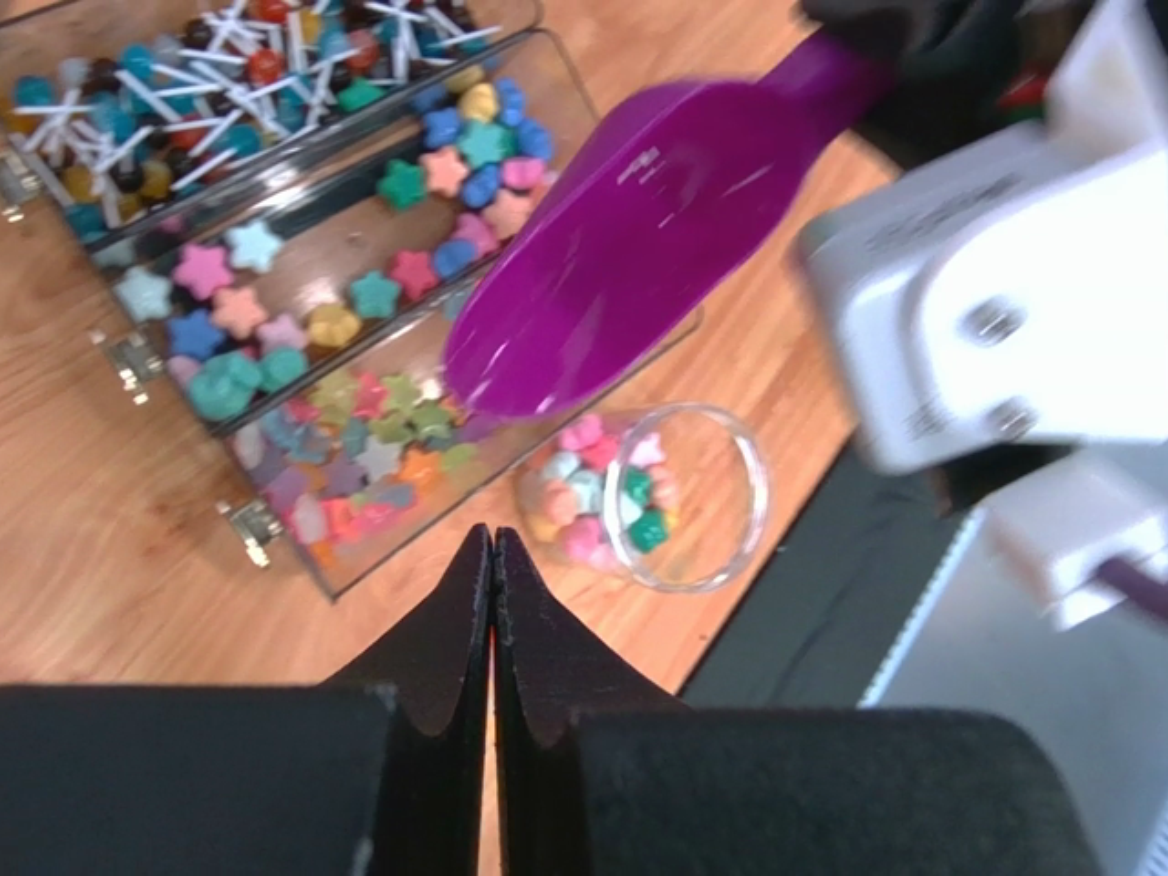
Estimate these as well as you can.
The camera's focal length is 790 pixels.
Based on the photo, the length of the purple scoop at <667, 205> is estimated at 12.0 centimetres.
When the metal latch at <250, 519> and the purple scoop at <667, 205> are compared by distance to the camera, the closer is the purple scoop.
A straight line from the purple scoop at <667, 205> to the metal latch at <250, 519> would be 21.0 centimetres long.
